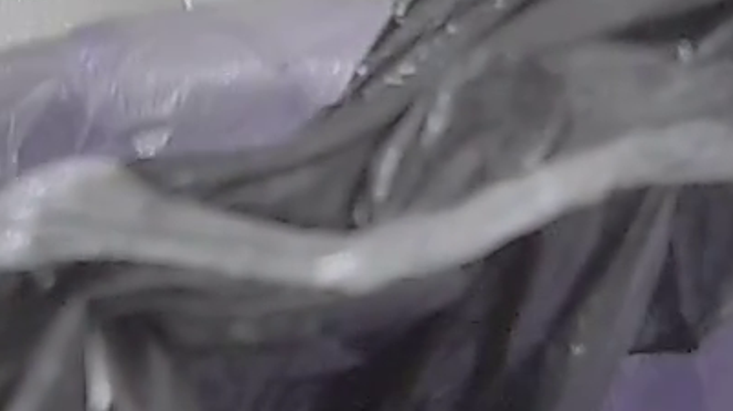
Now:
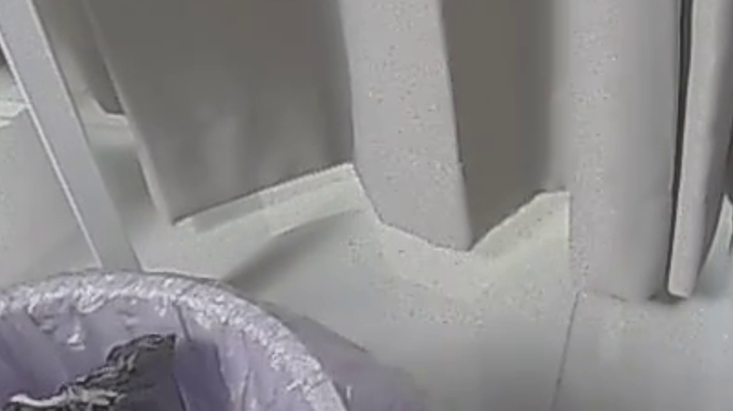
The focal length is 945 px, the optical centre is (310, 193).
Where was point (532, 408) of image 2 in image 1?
out of view
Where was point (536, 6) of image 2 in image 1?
out of view
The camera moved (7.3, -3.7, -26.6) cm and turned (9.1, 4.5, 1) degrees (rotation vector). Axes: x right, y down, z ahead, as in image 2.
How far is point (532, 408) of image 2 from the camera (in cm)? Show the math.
Same point in image 1: out of view, so can't triangulate
Depth by eye: about 58.0 cm
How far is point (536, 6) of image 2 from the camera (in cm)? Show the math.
Same point in image 1: out of view, so can't triangulate
Depth by eye: about 57.8 cm
